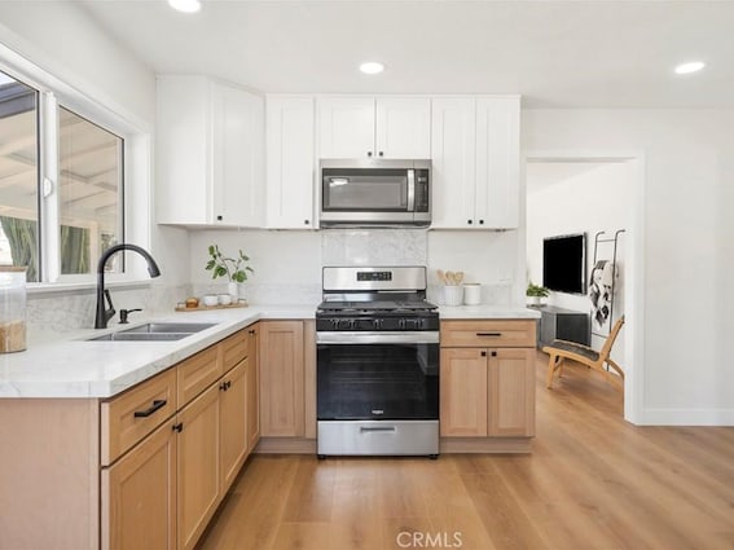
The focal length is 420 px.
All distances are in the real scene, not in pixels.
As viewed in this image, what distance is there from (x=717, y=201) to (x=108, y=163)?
170 inches

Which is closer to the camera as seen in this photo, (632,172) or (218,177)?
(218,177)

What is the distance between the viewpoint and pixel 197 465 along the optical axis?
66.3 inches

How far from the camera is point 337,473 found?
249 centimetres

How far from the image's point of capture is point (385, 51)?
235 centimetres

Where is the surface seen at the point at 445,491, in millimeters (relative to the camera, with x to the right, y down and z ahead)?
(429, 1179, 2304)

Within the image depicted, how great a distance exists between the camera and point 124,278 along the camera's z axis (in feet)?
8.00

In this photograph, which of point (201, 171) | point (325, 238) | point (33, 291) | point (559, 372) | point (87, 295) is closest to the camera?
point (33, 291)

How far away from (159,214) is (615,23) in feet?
9.15

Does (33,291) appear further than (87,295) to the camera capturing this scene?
No

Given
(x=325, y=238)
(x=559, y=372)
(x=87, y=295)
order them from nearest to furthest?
(x=87, y=295) < (x=325, y=238) < (x=559, y=372)

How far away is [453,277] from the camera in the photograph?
3.18 m

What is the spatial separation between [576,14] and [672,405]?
293 cm

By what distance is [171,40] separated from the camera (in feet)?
7.43

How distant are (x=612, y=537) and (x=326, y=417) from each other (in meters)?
1.58

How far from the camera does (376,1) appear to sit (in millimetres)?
1920

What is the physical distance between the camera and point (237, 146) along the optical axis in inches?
112

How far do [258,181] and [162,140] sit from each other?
2.12 ft

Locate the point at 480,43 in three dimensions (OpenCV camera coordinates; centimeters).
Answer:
(61, -125, 228)

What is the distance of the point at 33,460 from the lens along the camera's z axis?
42.6 inches

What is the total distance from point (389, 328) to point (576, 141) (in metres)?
2.13

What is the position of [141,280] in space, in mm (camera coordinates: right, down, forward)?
(-1381, 32, 2567)
